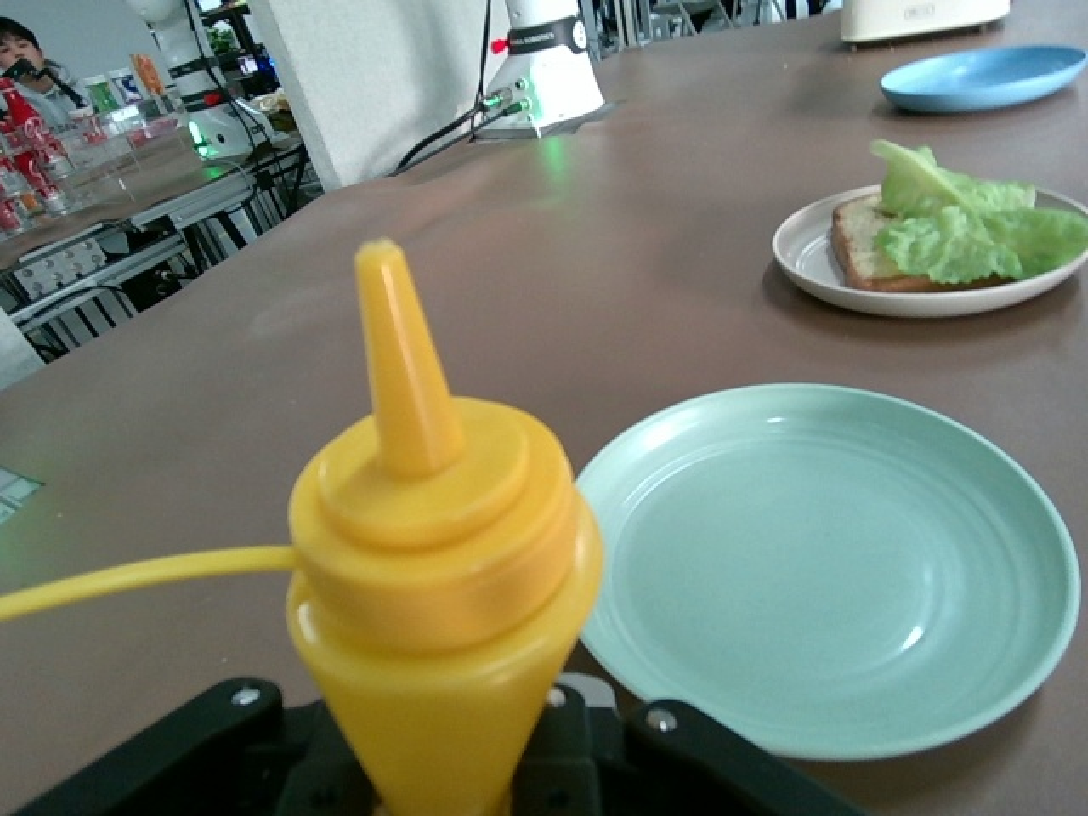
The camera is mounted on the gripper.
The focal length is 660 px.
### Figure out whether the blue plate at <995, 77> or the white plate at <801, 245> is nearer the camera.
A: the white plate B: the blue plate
A

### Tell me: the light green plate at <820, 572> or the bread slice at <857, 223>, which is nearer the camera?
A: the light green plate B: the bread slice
A

